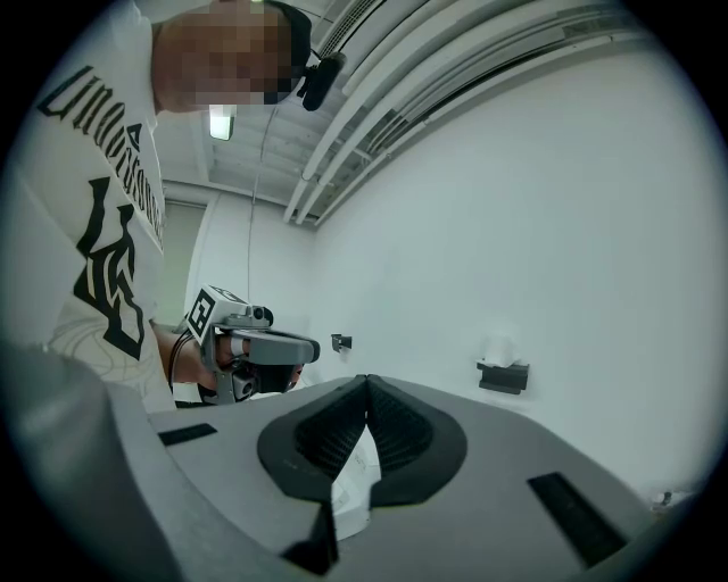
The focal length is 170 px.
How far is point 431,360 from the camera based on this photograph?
29.46 inches

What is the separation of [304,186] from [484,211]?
5.407 feet

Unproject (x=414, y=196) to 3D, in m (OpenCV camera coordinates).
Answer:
(0.304, -0.586, 0.968)

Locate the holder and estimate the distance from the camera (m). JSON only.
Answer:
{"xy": [504, 375], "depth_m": 0.453}

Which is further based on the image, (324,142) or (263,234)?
(263,234)

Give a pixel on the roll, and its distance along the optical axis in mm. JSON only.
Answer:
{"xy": [501, 350], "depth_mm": 516}

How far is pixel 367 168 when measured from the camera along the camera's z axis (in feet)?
4.232

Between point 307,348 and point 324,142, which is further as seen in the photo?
point 324,142

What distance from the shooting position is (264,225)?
81.40 inches

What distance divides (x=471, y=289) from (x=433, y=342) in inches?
11.73

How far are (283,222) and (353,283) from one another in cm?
163.1

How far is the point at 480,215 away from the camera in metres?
0.639

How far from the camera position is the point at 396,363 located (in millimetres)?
918

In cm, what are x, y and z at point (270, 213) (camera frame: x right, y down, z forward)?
(-135.4, -109.3, 213.1)

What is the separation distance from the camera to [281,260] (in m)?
2.133

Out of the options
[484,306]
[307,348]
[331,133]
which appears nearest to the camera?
[307,348]

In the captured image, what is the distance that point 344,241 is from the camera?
165.0 cm

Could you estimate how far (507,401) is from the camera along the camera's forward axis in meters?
0.450

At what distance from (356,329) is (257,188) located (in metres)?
2.225
